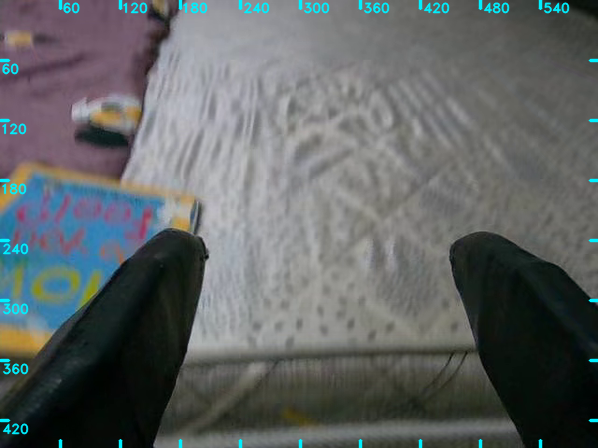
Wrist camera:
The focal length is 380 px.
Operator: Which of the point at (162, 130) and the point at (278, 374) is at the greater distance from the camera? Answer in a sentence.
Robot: The point at (162, 130) is the farther one.
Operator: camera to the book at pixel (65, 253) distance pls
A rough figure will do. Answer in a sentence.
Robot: That's 301 millimetres.
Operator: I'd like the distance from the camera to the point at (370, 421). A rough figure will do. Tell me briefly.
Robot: Depth: 291 millimetres.
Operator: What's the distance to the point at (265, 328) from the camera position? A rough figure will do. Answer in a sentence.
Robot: It's about 294 millimetres away.
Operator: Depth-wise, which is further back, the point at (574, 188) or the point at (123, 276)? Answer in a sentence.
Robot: It would be the point at (574, 188).
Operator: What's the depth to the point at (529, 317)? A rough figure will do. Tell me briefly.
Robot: Approximately 70 millimetres.
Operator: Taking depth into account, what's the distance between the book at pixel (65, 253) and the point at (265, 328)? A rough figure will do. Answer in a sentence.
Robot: That's roughly 170 millimetres.
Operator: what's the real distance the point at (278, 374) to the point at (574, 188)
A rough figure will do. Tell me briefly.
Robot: Just about 431 millimetres.
